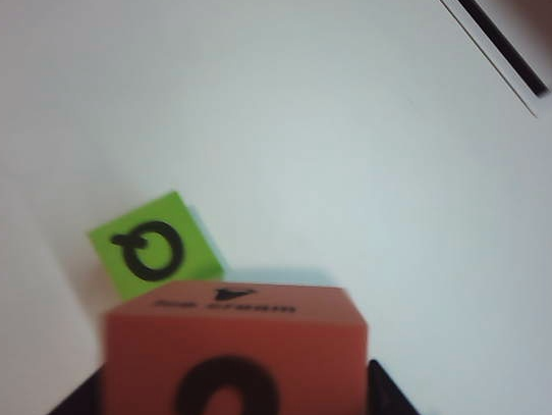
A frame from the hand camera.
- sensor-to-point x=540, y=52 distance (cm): 38
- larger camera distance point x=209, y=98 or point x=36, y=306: point x=209, y=98
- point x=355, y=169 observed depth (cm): 32
